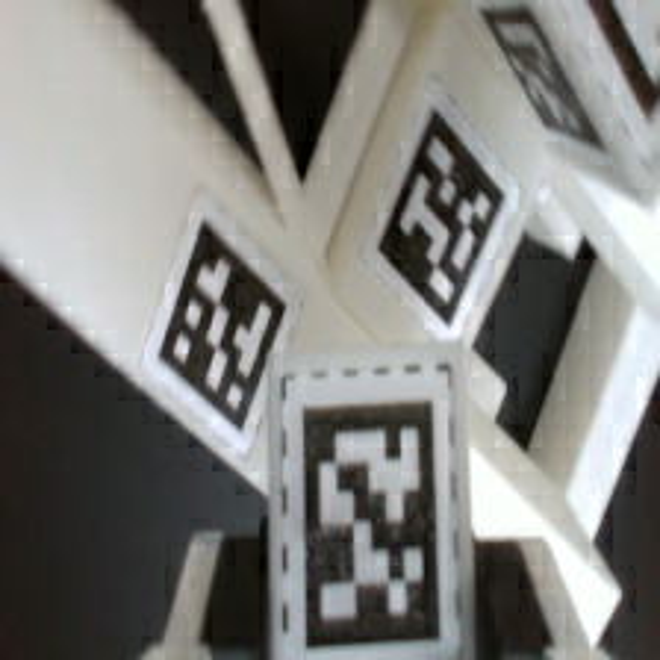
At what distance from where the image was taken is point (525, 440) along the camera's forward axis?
22.6 centimetres

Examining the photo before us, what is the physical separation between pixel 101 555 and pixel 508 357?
19.5cm

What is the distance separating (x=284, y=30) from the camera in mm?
182

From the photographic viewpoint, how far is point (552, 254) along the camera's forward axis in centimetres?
21.0

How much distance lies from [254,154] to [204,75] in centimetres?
2.5

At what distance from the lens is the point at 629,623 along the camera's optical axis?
258 millimetres

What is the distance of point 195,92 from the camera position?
18.3 cm

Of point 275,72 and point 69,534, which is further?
point 69,534

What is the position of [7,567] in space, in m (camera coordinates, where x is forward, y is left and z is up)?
(0.212, 0.150, -0.062)

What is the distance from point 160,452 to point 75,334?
45mm

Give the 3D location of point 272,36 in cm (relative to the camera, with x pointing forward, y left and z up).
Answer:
(18.1, 2.4, 6.3)

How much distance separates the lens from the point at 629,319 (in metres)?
0.189

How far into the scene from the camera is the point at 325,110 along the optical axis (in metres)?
0.189

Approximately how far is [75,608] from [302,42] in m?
0.180

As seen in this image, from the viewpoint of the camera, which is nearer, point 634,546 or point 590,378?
point 590,378

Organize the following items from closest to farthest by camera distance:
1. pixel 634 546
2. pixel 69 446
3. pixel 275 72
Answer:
pixel 275 72 → pixel 69 446 → pixel 634 546

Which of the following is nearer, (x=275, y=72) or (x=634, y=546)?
(x=275, y=72)

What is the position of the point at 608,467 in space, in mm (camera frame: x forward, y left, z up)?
(199, -117, -34)

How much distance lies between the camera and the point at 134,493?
0.698 feet

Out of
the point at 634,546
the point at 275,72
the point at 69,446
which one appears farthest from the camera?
the point at 634,546

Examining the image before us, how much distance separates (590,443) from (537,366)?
0.031 metres

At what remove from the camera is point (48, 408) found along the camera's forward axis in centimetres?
20.1
